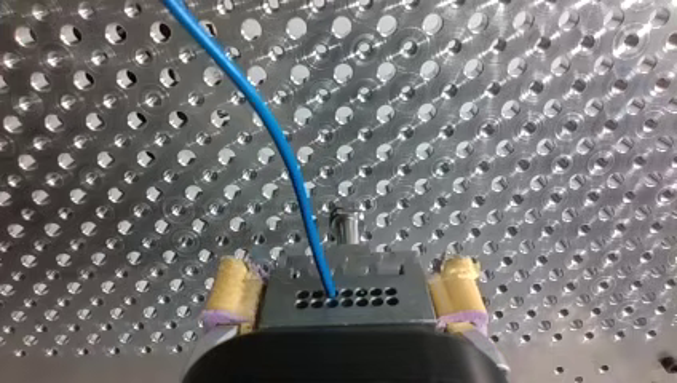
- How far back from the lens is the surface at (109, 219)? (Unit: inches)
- ~10in
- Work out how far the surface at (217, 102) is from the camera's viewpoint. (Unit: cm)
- ~23cm
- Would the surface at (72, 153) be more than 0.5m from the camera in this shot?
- no
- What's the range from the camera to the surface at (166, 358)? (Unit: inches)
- ~12in
